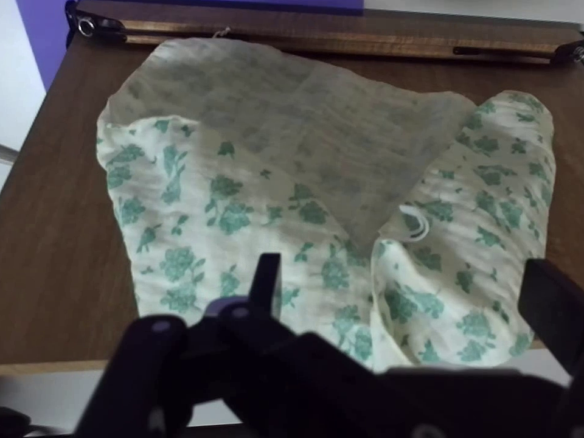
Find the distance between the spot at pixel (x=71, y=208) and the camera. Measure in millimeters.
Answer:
Approx. 230 mm.
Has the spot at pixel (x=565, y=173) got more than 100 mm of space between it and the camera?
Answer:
Yes.
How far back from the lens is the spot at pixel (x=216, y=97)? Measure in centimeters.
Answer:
Approx. 29 cm.
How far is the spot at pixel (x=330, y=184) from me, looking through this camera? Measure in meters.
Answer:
Approx. 0.25 m.
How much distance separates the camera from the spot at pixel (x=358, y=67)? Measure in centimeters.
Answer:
Approx. 33 cm.
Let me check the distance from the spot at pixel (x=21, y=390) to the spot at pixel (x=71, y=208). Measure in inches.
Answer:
Approx. 16 in.
